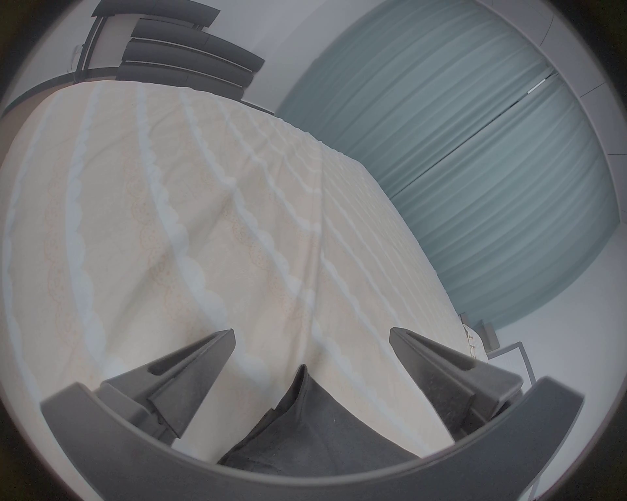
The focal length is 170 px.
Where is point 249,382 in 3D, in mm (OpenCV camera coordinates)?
(-45, 92, 95)

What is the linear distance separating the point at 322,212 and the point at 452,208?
1.366 m

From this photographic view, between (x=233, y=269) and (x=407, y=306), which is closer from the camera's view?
(x=233, y=269)

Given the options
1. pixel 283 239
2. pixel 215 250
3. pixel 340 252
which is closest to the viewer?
pixel 215 250

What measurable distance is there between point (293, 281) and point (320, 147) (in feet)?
1.839

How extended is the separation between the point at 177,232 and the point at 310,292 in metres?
0.137

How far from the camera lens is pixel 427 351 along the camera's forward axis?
6.2 centimetres

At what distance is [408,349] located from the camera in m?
0.073

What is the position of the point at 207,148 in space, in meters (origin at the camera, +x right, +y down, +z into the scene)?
(-0.138, -0.135, 0.180)

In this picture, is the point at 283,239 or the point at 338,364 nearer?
the point at 338,364

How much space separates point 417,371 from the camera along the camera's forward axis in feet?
0.209

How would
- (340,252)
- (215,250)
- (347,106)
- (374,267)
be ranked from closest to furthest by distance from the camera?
(215,250)
(340,252)
(374,267)
(347,106)

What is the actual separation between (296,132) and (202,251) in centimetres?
50.4

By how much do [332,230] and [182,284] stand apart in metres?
0.227

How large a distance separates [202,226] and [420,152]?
1.544 meters

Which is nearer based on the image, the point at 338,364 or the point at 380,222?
the point at 338,364

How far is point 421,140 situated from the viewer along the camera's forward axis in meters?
1.050

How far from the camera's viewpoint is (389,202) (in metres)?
0.985

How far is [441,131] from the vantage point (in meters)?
0.936

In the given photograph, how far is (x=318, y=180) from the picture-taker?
0.354 metres

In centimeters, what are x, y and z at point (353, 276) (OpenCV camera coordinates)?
(6.1, 3.9, 25.0)

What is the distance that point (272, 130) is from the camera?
34.8 centimetres

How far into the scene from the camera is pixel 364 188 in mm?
681
